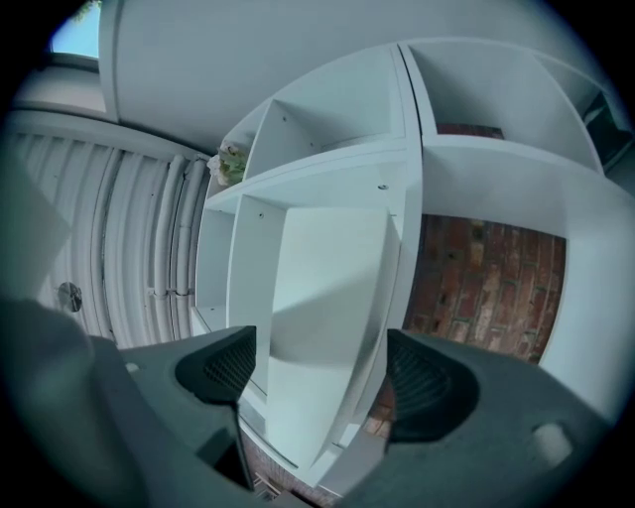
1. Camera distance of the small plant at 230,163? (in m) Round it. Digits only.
0.44
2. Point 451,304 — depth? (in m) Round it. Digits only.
0.32
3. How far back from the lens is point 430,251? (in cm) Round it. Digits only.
36
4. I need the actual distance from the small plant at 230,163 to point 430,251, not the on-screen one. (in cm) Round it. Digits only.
70
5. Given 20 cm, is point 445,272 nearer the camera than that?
no
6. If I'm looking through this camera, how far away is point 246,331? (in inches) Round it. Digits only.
3
